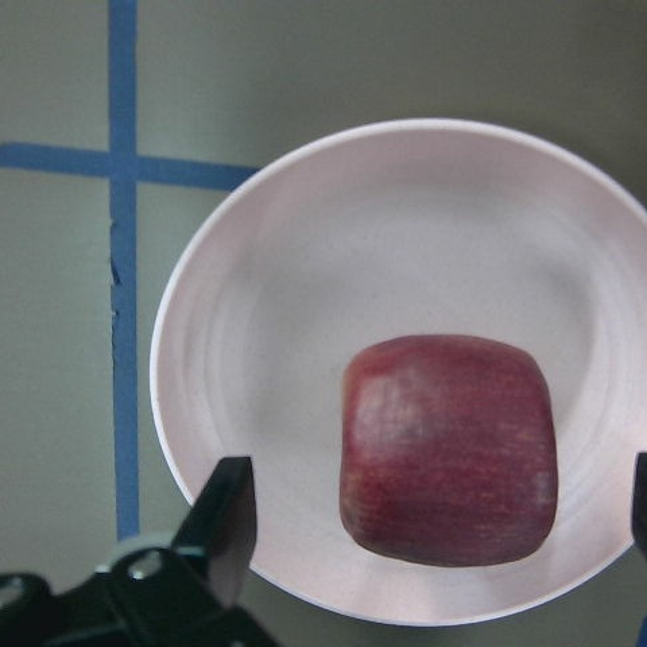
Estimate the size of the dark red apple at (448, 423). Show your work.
True size ≈ 7.0 cm
Opposite edges: (448, 334), (448, 565)
Size in the image = 565 − 334 = 231 px
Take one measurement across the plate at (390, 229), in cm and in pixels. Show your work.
True size ≈ 19.4 cm
Opposite edges: (278, 585), (572, 155)
Size in the image = √((572 − 278)² + (585 − 155)²) = 521 px
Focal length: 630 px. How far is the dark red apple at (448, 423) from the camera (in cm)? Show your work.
Distance from the camera = focal length × true size / size in the image = 630 × 7.0 / 231 = 19.1 cm
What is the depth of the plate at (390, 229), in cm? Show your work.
Distance from the camera = focal length × true size / size in the image = 630 × 19.4 / 521 = 23.5 cm
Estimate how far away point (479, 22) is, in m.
0.212
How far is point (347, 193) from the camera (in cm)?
21.5
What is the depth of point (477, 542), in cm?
18.0
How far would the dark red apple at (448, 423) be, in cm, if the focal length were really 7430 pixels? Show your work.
Distance from the camera = focal length × true size / size in the image = 7430 × 7.0 / 231 = 225.2 cm
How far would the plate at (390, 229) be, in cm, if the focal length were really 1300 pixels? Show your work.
Distance from the camera = focal length × true size / size in the image = 1300 × 19.4 / 521 = 48.4 cm
